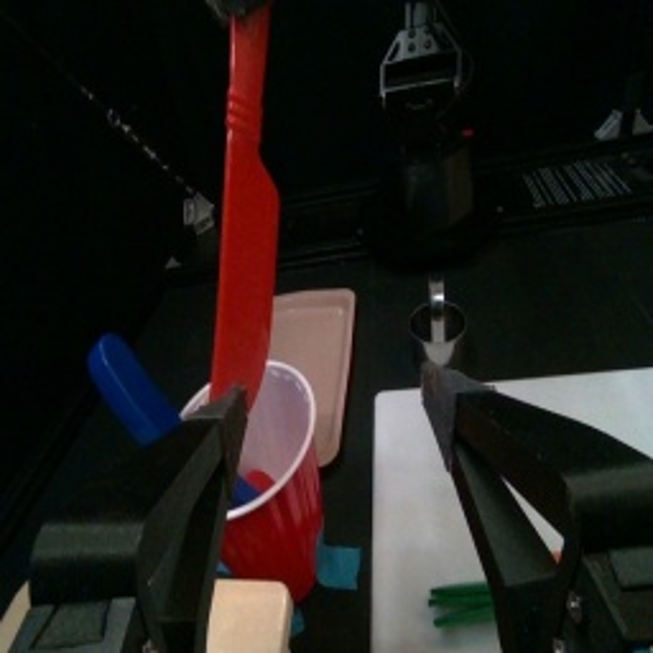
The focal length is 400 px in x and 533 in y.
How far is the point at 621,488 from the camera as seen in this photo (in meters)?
0.073

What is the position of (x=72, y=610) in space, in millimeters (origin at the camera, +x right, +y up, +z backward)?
(-44, -36, -68)

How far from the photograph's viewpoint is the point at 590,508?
0.072 meters

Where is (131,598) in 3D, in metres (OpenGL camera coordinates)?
(-0.034, -0.035, -0.069)

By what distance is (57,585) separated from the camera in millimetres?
68

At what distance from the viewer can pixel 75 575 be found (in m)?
0.068

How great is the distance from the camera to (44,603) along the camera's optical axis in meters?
0.068

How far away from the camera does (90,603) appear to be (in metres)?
0.069

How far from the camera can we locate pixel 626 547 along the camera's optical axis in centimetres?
7.2

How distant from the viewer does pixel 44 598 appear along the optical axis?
0.068 m

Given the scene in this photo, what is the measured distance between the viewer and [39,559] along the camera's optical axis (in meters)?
0.069
